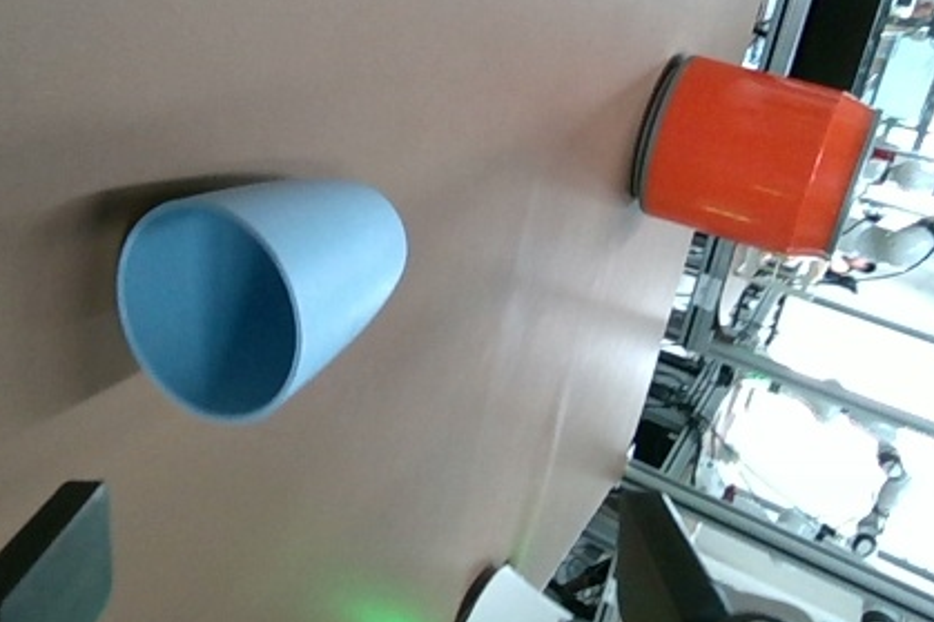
Report the cup's offset above or below the gripper's aim line in the tool frame. Answer: 1.1cm up
What's the distance to the cup from the camera position? Answer: 34.0cm
Sideways, where's the cup compared to the fingertips? Answer: 5.3cm left
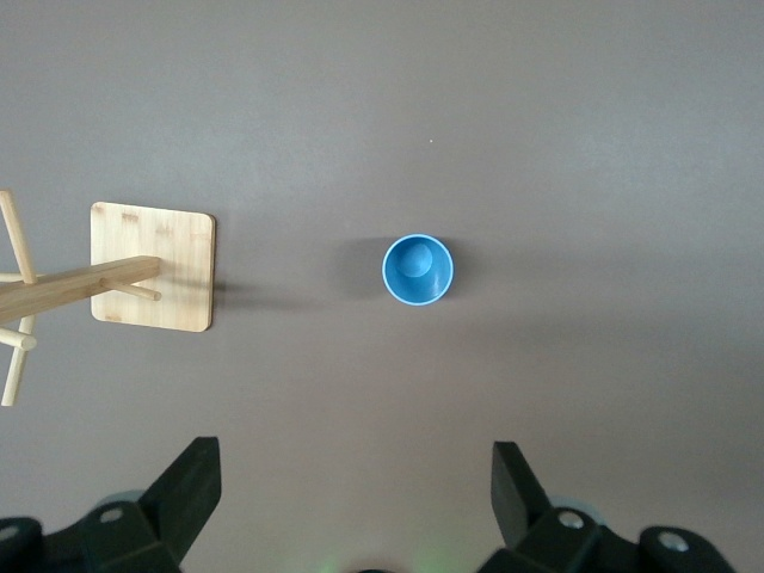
Report the wooden rack at 72,293's offset above or below the gripper's aim line in the tool frame. Answer: 3.7cm up
What's the distance to the wooden rack at 72,293 from the camera position? Answer: 43.5cm
Sideways, where's the wooden rack at 72,293 compared to the fingertips? Answer: 28.8cm left
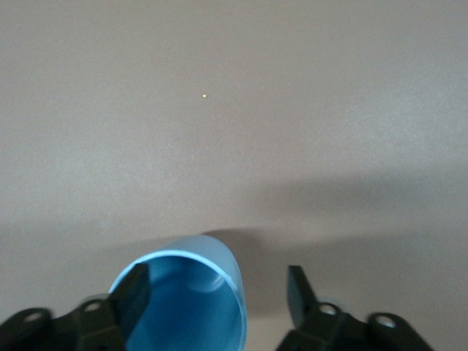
Report the cup at 183,310's offset above or below the gripper's aim line in the tool frame. Answer: 4.7cm down
What's the distance to the cup at 183,310 from the camera position? Answer: 22.3cm
Sideways, where's the cup at 183,310 compared to the fingertips? Answer: 3.1cm left
